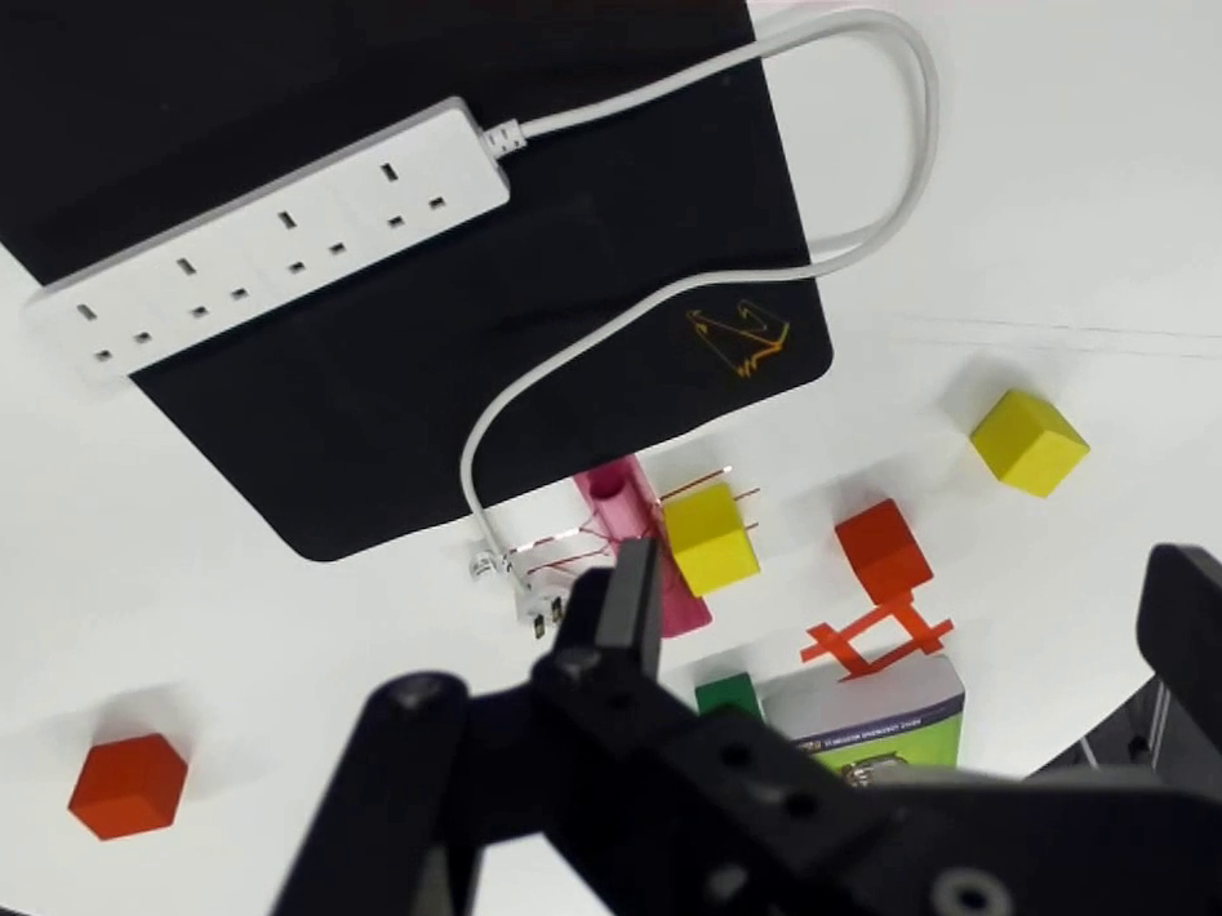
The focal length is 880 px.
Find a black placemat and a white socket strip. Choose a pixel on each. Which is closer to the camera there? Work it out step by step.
Black placemat: at (365, 438), depth ≈ 52.8 cm
White socket strip: at (288, 232), depth ≈ 42.0 cm
Comparison: 42.0 < 52.8
Closer: white socket strip
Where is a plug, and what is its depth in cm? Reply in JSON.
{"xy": [538, 601], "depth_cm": 64.5}
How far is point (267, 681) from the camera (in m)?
0.645
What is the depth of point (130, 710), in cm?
63.2
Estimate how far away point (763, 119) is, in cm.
46.1
